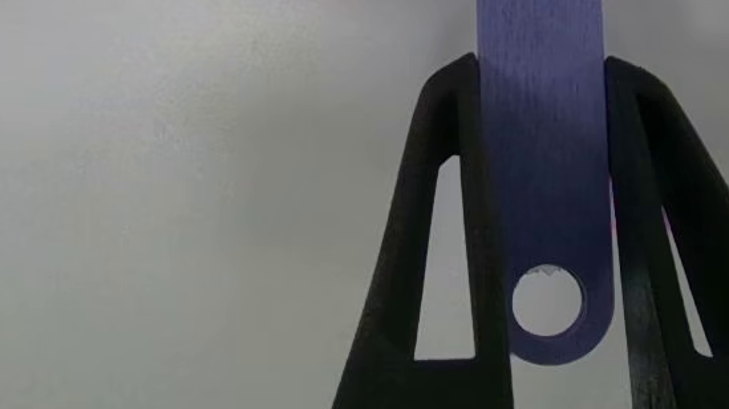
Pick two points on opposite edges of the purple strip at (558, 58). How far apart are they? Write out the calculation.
True size: about 1.7 cm
Opposite edges: (480, 62), (603, 57)
Size in the image = sqrt((603 - 480)^2 + (62 - 57)^2) = 123 px
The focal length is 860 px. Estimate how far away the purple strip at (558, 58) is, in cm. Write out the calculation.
Distance from the camera = focal length * true size / size in the image = 860 * 1.7 / 123 = 11.9 cm
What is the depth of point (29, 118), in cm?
14.2
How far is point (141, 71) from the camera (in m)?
0.142
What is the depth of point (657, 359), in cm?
8.2
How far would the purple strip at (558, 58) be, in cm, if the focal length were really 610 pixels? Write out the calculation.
Distance from the camera = focal length * true size / size in the image = 610 * 1.7 / 123 = 8.4 cm
